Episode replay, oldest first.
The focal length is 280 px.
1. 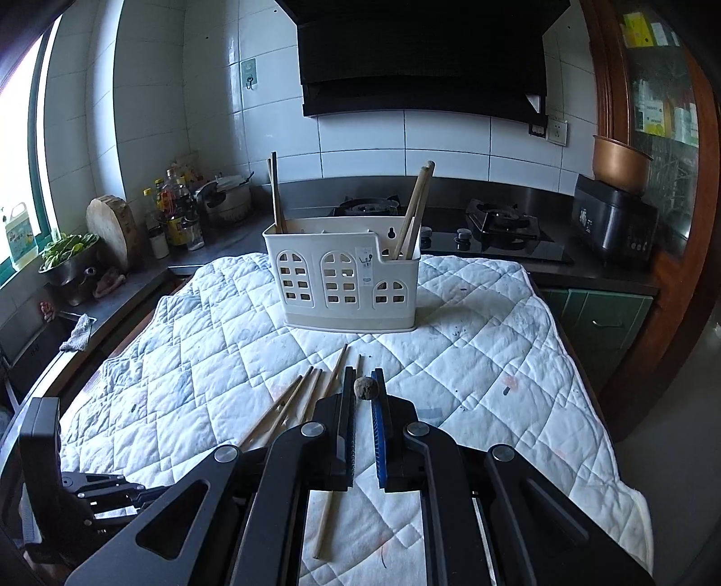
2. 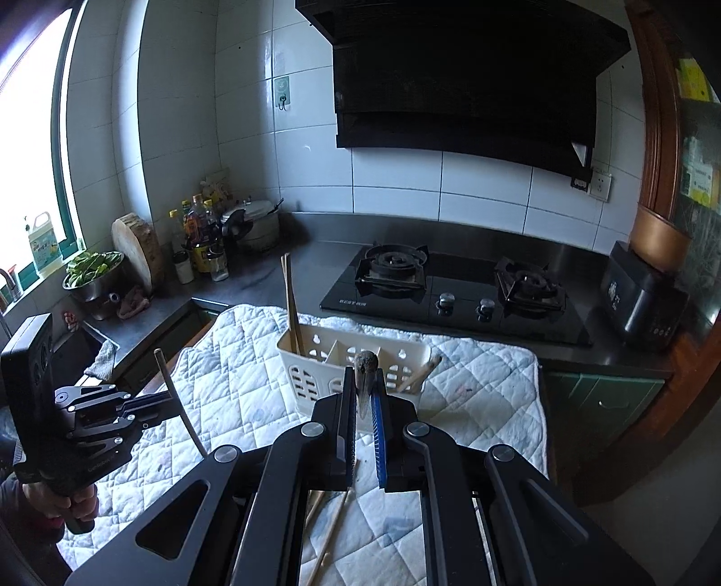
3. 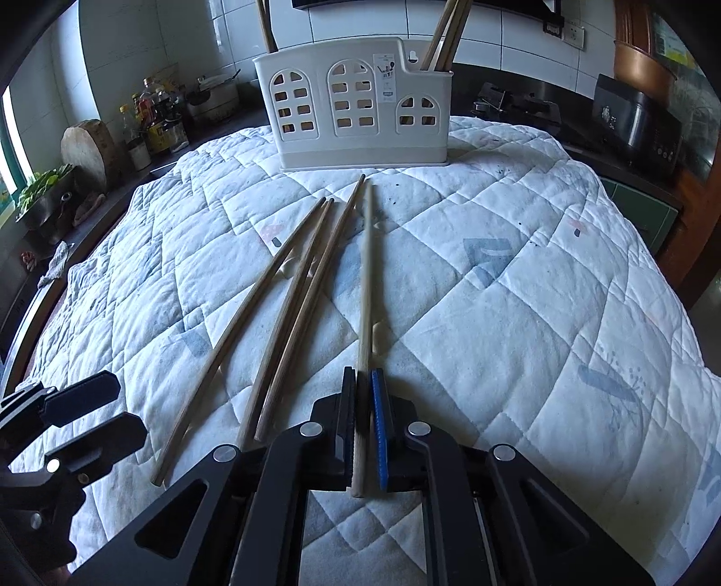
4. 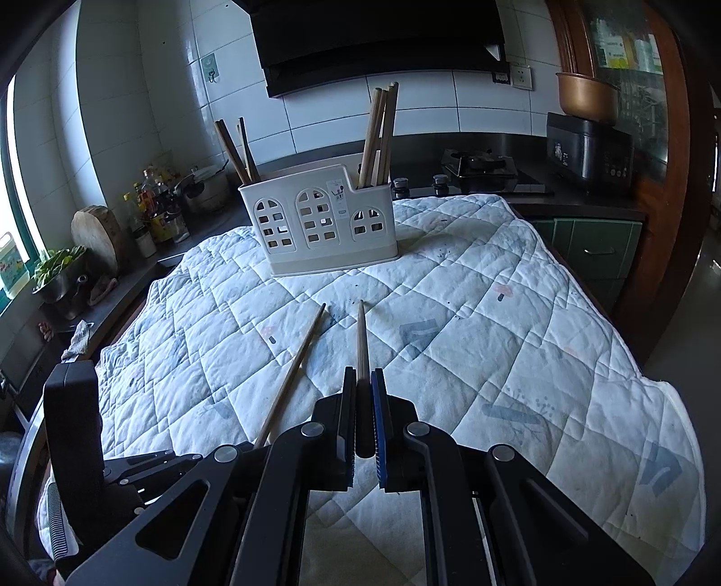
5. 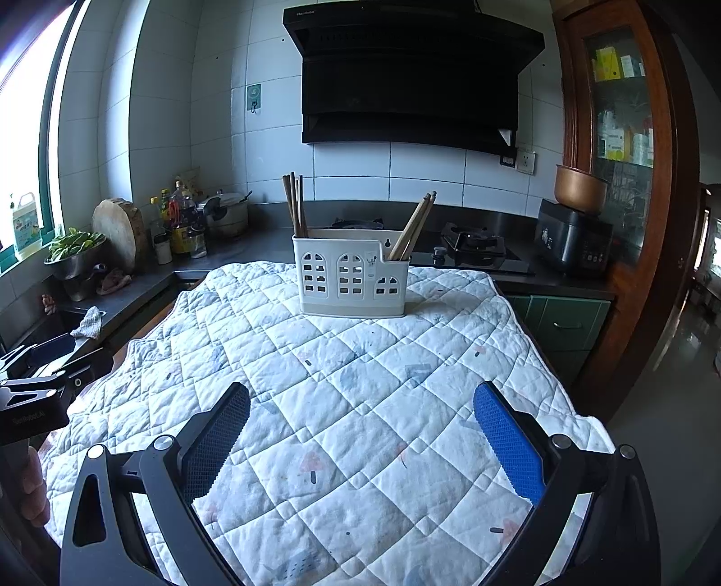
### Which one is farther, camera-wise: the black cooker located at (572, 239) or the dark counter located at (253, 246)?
The dark counter.

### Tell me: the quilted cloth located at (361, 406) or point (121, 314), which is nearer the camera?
The quilted cloth located at (361, 406).

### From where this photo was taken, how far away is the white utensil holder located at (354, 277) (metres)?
0.46 metres.

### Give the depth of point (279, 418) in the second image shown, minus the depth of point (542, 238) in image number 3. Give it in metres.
0.23 metres.

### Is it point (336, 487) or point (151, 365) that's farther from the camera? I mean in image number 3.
Point (151, 365).

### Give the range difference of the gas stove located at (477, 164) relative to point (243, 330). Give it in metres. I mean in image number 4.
0.38 metres.

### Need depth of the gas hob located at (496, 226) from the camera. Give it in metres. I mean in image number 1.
0.73 metres.

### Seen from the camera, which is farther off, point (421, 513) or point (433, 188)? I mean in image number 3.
Point (433, 188).

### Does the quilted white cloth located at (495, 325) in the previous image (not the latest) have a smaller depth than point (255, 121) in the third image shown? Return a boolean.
True

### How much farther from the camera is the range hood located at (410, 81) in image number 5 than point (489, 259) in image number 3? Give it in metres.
0.63 metres.

